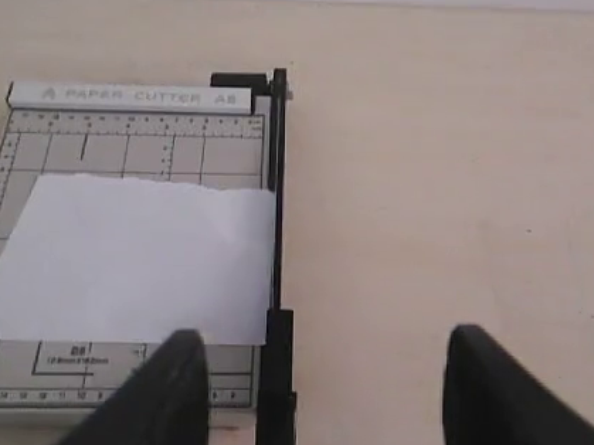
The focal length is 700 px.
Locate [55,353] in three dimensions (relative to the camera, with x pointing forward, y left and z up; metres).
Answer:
(0.399, 0.132, -0.072)

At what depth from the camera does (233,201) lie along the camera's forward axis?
449mm

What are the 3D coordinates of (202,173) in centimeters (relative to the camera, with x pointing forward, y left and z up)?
(46.0, 6.2, 3.2)

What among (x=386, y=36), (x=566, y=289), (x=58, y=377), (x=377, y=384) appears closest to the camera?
(x=58, y=377)

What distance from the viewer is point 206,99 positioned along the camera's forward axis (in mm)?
481

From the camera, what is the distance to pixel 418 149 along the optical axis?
1.687ft

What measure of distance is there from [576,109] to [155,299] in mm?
348

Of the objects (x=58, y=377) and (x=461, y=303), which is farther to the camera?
(x=461, y=303)

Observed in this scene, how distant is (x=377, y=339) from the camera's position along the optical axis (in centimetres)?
44.2

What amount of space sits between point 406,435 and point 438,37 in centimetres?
32.3

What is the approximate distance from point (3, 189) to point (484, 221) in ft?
1.041

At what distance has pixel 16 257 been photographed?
428mm

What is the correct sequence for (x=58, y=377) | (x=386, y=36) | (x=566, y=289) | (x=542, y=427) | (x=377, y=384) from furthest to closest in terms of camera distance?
(x=386, y=36) > (x=566, y=289) > (x=377, y=384) > (x=58, y=377) > (x=542, y=427)

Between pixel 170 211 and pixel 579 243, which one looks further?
pixel 579 243

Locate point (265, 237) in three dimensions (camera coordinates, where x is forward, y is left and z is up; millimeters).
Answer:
(436, 19, -9)

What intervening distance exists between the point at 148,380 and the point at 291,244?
14.78 inches

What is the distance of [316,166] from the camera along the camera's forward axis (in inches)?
19.95

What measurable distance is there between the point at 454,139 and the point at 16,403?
1.105 feet

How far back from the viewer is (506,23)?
0.580 m

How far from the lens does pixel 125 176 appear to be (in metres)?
0.458

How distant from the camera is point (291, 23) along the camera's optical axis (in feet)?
1.900

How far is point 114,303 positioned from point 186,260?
0.048m

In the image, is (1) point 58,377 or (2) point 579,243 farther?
(2) point 579,243
